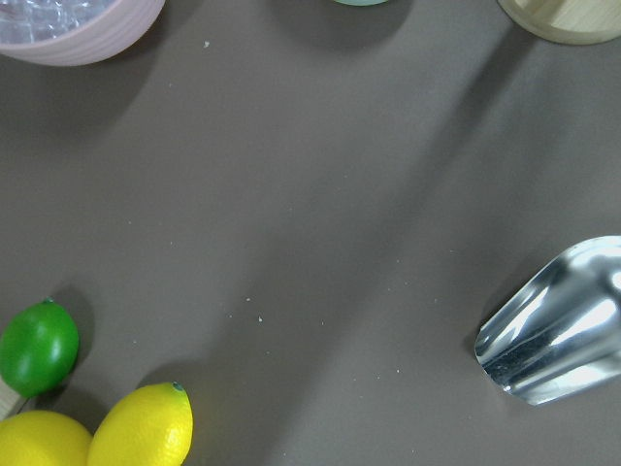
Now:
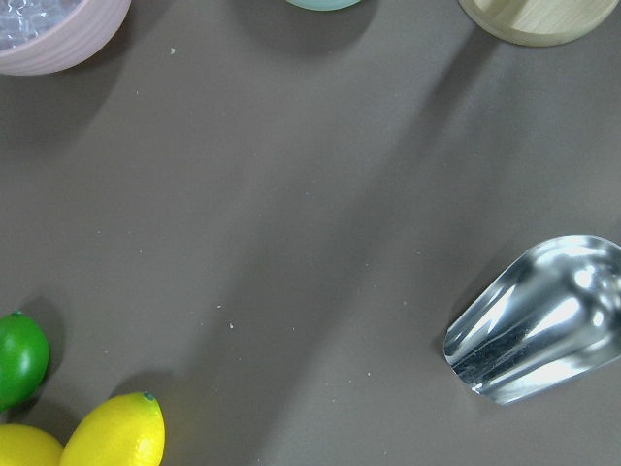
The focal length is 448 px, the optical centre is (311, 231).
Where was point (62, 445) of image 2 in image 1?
[91, 432]
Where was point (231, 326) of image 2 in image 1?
[260, 319]
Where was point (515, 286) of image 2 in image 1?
[549, 288]
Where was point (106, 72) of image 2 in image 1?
[140, 63]
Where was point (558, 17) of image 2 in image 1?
[598, 15]
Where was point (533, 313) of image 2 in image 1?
[567, 314]
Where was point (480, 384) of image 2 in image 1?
[511, 385]
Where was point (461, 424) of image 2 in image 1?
[490, 425]
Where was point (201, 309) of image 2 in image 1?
[230, 301]
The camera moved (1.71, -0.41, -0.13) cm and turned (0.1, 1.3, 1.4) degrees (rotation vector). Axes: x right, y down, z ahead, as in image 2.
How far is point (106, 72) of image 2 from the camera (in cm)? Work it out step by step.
Match in image 1: (140, 63)
Lens distortion: small
With the camera's turn undone = (140, 63) rotated by (-0.1, -1.3, -1.4) degrees = (124, 67)
Shift in x = 124 − 106 = 18 px
Pixels from centre = 124 − 311 = -187 px
Depth = (focal length × move right − pixels from centre × move ahead) ÷ shift = (448 × 1.71 − (-187) × (-0.13)) ÷ 18 = (766.08 − 24.31) ÷ 18 = 741.77 ÷ 18 = 41.2 cm
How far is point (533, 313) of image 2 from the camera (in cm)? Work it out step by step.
Match in image 1: (567, 314)
Lens distortion: small
With the camera's turn undone = (567, 314) rotated by (-0.1, -1.3, -1.4) degrees = (556, 308)
Shift in x = 556 − 533 = 23 px
Pixels from centre = 556 − 311 = 245 px
Depth = (focal length × move right − pixels from centre × move ahead) ÷ shift = (448 × 1.71 − 245 × (-0.13)) ÷ 23 = (766.08 − (-31.85)) ÷ 23 = 797.93 ÷ 23 = 34.7 cm
